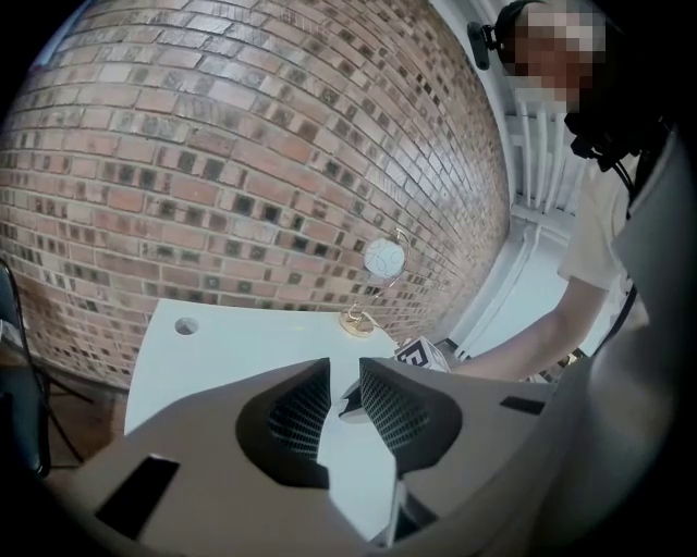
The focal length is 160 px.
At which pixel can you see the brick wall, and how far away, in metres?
(217, 163), 0.286 metres

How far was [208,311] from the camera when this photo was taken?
372 millimetres

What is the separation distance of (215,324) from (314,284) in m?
0.351

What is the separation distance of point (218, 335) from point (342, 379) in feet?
1.119

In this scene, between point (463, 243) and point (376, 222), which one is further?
point (463, 243)

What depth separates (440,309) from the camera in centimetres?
159.2

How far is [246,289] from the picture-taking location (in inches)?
18.98

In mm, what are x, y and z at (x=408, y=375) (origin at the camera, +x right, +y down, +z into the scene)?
(34, 53, 74)

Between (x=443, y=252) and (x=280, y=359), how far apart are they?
113.0 centimetres

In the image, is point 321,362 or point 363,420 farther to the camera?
point 363,420

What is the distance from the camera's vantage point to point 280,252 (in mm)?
484

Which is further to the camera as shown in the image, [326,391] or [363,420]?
[363,420]

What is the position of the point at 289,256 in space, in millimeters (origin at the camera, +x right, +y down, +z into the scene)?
(-174, -60, 504)

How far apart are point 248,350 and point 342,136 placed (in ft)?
2.073

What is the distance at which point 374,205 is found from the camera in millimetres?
565

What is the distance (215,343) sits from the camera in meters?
0.310

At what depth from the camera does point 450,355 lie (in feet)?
8.223

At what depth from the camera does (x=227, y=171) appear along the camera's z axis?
30.8cm
